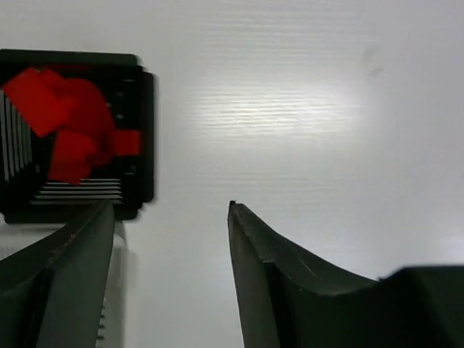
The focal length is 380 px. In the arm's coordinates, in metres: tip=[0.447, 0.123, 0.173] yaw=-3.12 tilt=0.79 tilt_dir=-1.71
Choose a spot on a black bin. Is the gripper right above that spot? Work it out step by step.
Black bin: at (15, 156)
Where the gripper would land: (157, 189)
Error right in the picture ~ -0.082 m
Error up in the picture ~ 0.017 m
Picture right, in the arm's axes = (cos(yaw), sin(yaw)) = (cos(-3.12), sin(-3.12)) = (-1.000, -0.022)
Picture up, in the arm's axes = (-sin(yaw), cos(yaw)) = (0.022, -1.000)
Move = error right * picture right + error up * picture up = -0.082 * (-1.000, -0.022) + 0.017 * (0.022, -1.000) = (0.082, -0.015) m
Goal = tip + move = (0.447, 0.123) + (0.082, -0.015) = (0.529, 0.108) m
Distance to move = sqrt(0.082**2 + (-0.015)**2) = 0.083 m
Lined up (within 0.02 m)? 0.083 >= 0.02, so no
